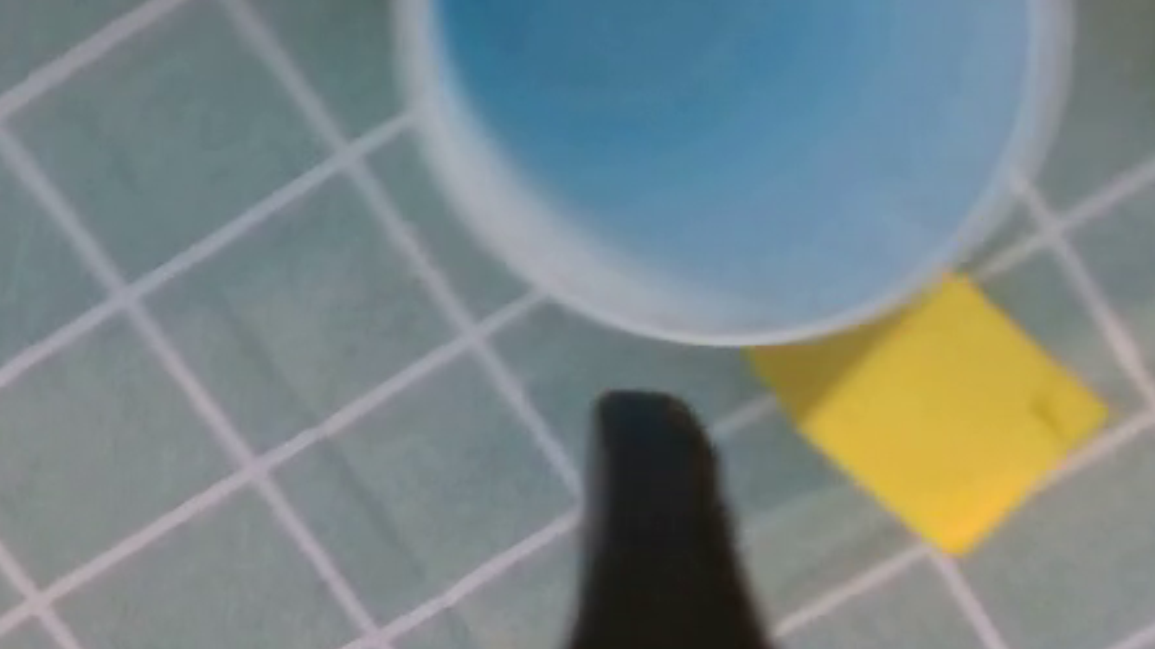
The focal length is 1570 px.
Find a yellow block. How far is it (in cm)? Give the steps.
Position in the image: (935, 401)
Edges: (850, 472), (998, 309)
Size in pixels = sqrt((998 - 850)**2 + (472 - 309)**2) = 220 px
Physical size ~ 3.4 cm
Depth = focal length * physical size / size in pixels = 1570 * 3.4 / 220 = 24.3 cm
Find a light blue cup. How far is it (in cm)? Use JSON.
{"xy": [733, 16], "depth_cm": 26.4}
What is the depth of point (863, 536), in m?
0.286
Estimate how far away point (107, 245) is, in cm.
27.2
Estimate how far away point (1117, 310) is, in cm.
27.9
